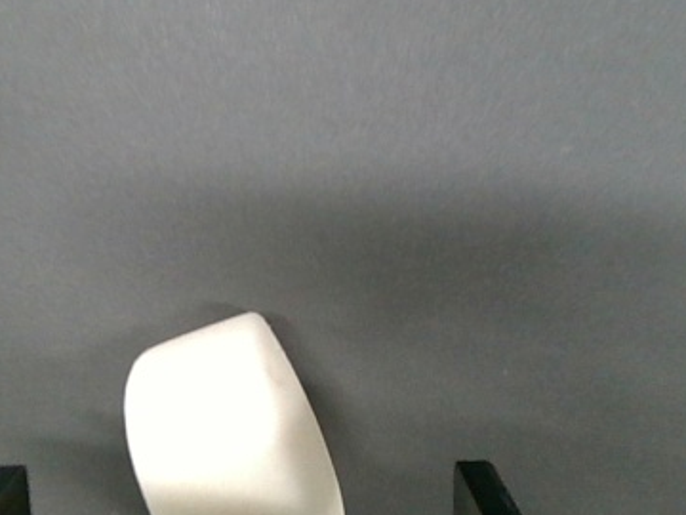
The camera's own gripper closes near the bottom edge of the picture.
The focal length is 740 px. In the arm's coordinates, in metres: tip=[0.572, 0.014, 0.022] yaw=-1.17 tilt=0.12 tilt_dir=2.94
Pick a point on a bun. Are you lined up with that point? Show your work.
Bun: pixel (237, 454)
Spot straight below the gripper: (245, 512)
Error right in the picture: about 0.000 m
Error up in the picture: about 0.018 m
Picture right, in the arm's axes = (cos(yaw), sin(yaw)) = (cos(-1.17), sin(-1.17)) = (0.390, -0.921)
Picture up, in the arm's axes = (-sin(yaw), cos(yaw)) = (0.921, 0.390)
Move = error right * picture right + error up * picture up = 0.000 * (0.390, -0.921) + 0.018 * (0.921, 0.390) = (0.017, 0.007) m
Goal = tip + move = (0.572, 0.014) + (0.017, 0.007) = (0.589, 0.021) m
Length of the move = sqrt(0.017^2 + 0.007^2) = 0.018 m
Lined up (within 0.02 m)? 0.018 < 0.02, so yes
